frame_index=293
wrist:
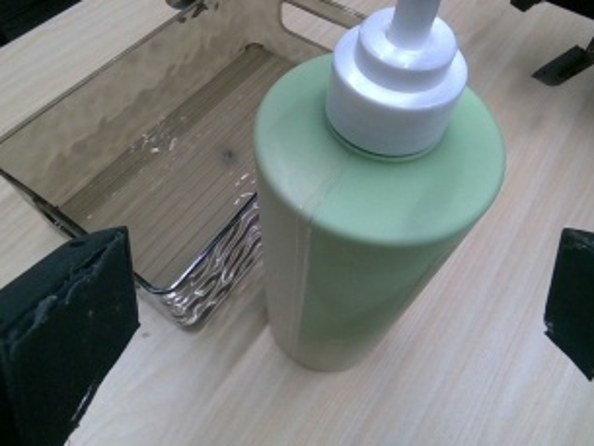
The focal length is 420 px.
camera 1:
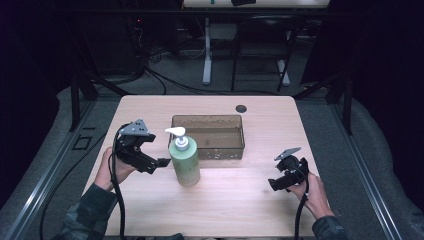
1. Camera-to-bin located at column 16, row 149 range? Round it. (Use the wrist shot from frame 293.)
27 cm.
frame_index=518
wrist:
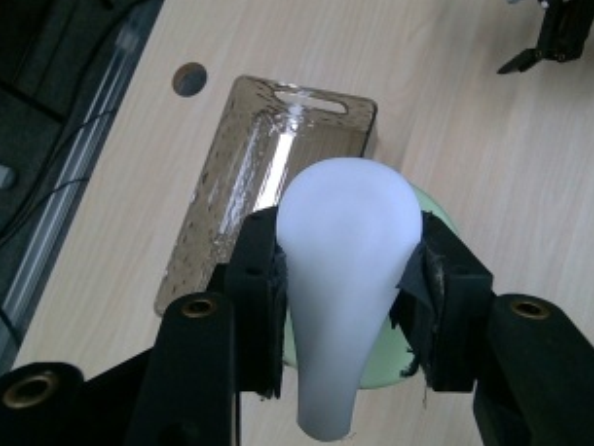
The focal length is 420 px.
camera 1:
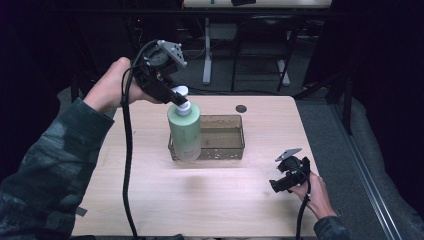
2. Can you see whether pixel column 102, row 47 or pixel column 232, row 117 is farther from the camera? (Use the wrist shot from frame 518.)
Pixel column 102, row 47.
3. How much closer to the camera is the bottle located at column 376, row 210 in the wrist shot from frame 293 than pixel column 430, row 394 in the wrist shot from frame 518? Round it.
30 cm.
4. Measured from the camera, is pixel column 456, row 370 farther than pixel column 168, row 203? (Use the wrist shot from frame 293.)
No.
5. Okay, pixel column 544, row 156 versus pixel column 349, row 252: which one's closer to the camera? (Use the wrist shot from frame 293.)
Pixel column 349, row 252.
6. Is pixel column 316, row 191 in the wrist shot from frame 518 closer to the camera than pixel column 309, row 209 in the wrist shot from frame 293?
Yes.
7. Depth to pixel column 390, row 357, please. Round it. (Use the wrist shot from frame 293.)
28 cm.
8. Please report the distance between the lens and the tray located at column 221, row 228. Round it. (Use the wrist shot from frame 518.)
50 cm.
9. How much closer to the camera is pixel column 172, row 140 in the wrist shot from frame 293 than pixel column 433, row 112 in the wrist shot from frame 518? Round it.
11 cm.
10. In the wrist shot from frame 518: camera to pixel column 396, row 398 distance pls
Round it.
42 cm.
